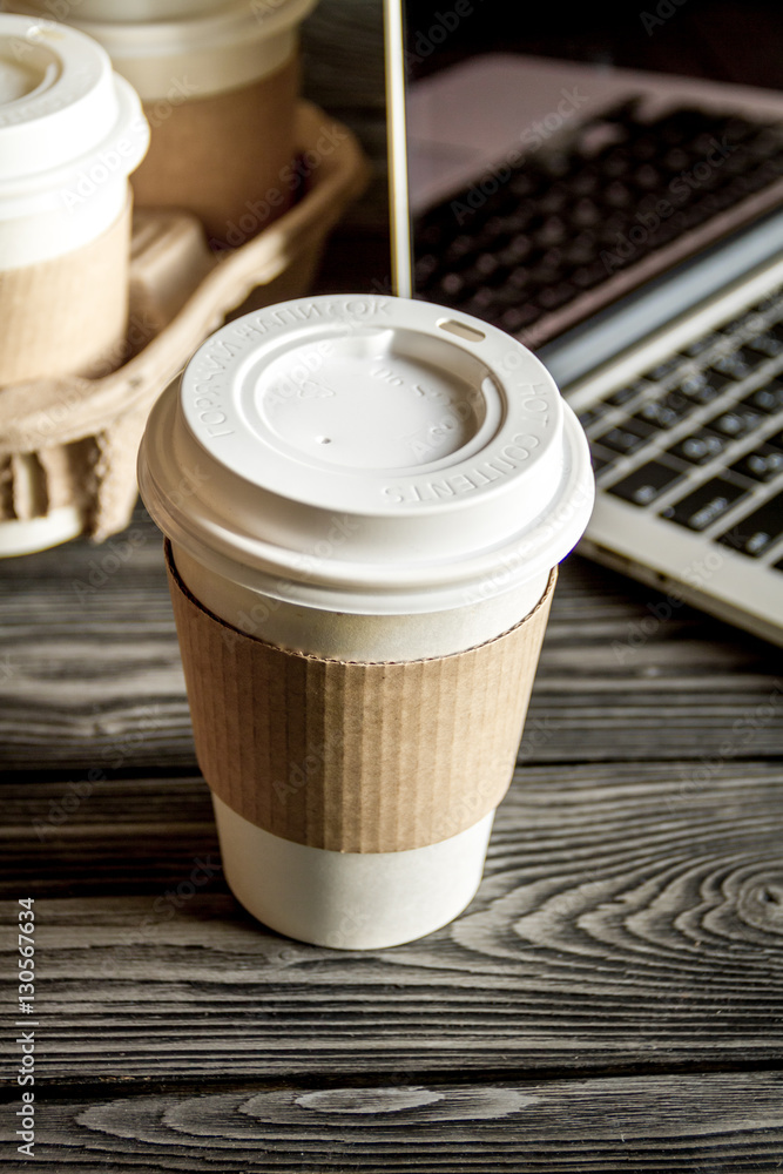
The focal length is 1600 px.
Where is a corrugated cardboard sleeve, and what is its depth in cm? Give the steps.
Position in the image: (353, 730)
Edge pixels: (191, 716), (515, 744)
Size in the image = √((515 − 191)² + (744 − 716)²) = 325 px
True size ≈ 6.2 cm
Depth = focal length × true size / size in the image = 1600 × 6.2 / 325 = 30.5 cm
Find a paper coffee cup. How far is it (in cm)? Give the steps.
Position in the image: (359, 596)
Edge pixels: (350, 944), (369, 301)
Size in the image = √((369 − 350)² + (944 − 301)²) = 643 px
True size ≈ 11.8 cm
Depth = focal length × true size / size in the image = 1600 × 11.8 / 643 = 29.4 cm
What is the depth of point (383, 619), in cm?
27.9
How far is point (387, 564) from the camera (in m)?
0.274
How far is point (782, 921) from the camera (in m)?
0.347
